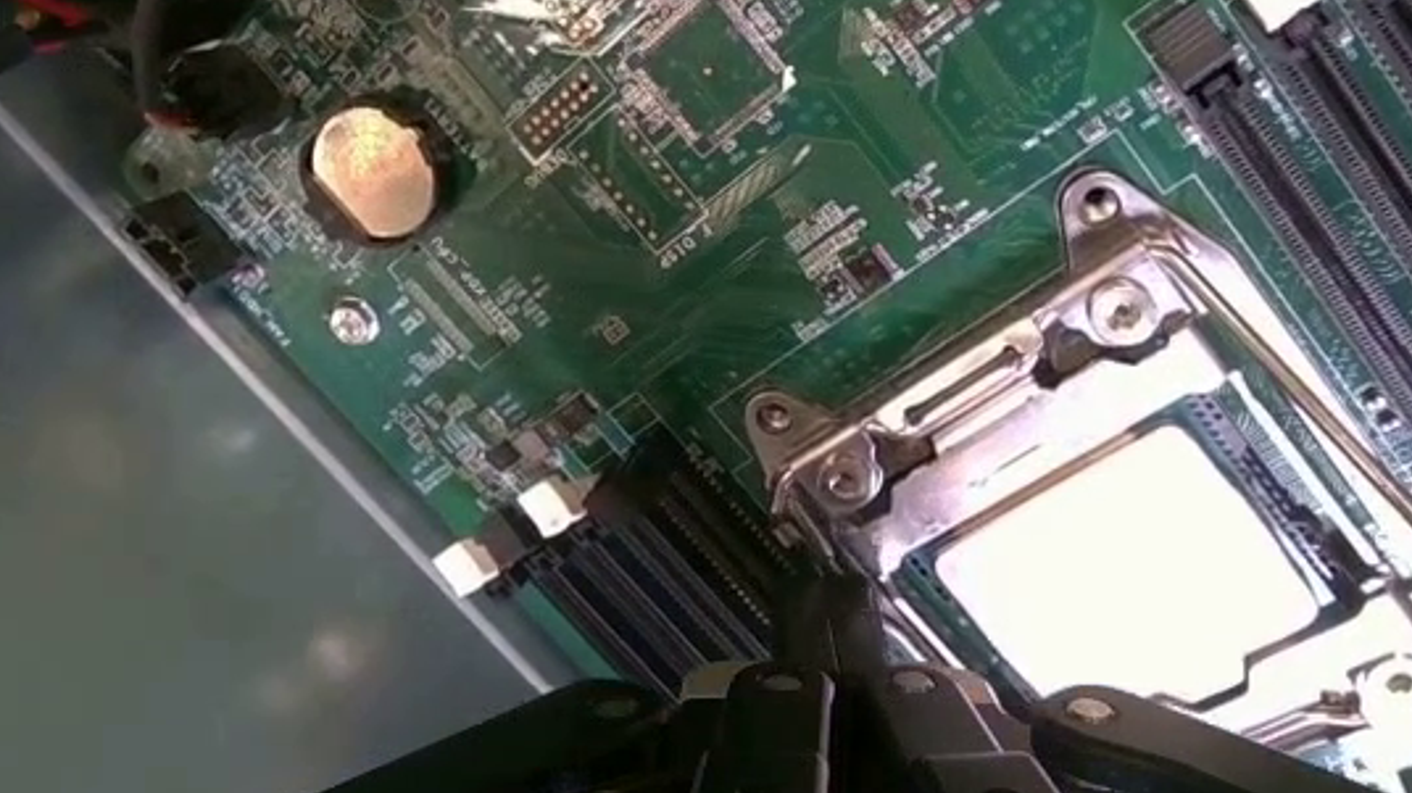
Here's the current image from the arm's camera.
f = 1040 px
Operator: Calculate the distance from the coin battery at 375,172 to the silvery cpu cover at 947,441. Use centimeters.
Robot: approx 9 centimeters
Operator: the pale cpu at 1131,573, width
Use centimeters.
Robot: About 4 centimeters, judging by the image.
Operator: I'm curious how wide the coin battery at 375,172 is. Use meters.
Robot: Best guess: 0.02 meters.
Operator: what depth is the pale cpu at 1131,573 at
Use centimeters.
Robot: Depth: 15 centimeters.
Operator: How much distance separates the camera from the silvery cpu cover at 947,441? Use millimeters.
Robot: Close to 147 millimeters.
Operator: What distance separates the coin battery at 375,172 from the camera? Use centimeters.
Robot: Looks like 15 centimeters.
